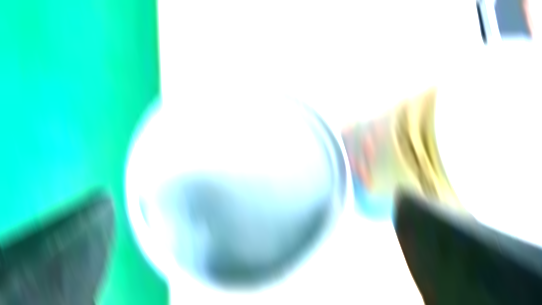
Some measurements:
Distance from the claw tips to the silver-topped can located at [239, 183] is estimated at 2.4 cm.
